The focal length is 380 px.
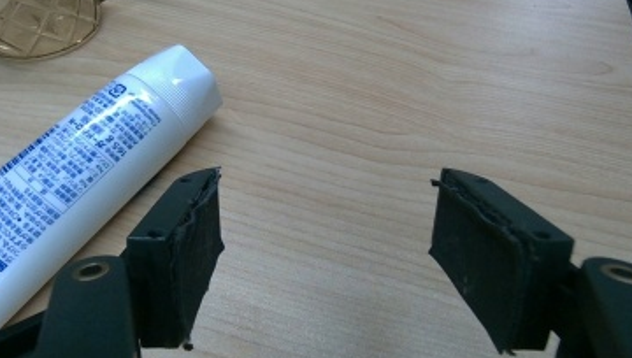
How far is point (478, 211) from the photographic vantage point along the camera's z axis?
8.4cm

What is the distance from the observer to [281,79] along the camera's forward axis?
0.682 ft

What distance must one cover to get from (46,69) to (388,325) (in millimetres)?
219

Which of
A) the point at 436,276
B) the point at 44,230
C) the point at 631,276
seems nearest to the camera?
the point at 631,276

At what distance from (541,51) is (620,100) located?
0.050 metres

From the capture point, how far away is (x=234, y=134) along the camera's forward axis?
18.4 cm

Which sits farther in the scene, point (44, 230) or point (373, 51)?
point (373, 51)

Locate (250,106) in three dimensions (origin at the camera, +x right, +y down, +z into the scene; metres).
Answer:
(-0.034, -0.038, 0.195)

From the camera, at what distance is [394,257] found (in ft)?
0.502

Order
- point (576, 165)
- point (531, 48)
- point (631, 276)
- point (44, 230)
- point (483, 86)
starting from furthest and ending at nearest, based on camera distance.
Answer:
point (531, 48)
point (483, 86)
point (576, 165)
point (44, 230)
point (631, 276)

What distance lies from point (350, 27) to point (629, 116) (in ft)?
0.521

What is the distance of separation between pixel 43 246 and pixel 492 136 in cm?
19.8

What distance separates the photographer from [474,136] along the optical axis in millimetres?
193

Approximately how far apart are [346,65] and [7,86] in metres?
0.185

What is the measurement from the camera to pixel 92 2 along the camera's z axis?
0.214 m

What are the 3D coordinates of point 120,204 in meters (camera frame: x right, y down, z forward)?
(-0.077, 0.010, 0.146)

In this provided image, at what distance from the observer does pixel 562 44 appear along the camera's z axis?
0.789ft

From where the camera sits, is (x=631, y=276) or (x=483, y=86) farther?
(x=483, y=86)

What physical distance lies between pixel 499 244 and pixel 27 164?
0.150 m

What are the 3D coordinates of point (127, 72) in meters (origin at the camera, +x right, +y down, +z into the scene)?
(-0.077, -0.043, 0.150)

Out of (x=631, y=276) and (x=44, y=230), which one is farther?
(x=44, y=230)

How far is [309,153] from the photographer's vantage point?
180 mm

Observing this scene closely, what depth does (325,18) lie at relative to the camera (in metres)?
0.243
